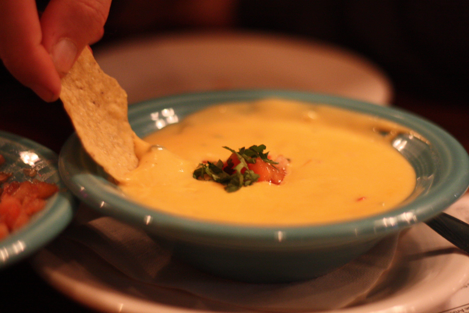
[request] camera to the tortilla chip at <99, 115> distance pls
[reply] Depth: 27.6 centimetres.
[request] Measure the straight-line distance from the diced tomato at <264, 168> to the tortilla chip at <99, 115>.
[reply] roughly 7.2 centimetres
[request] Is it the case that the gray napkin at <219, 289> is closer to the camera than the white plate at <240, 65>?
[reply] yes
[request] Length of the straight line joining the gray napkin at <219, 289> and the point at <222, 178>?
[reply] Around 4.5 centimetres, point to point.
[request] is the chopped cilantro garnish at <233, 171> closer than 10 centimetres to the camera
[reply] no
